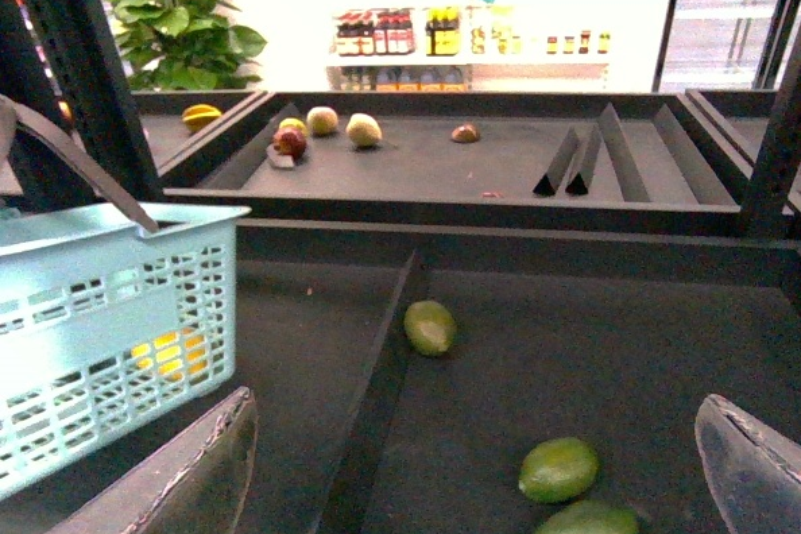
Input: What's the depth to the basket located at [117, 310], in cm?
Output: 45.1cm from the camera.
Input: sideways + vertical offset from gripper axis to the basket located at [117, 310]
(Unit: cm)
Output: Go 27.4cm to the left and 17.1cm down.
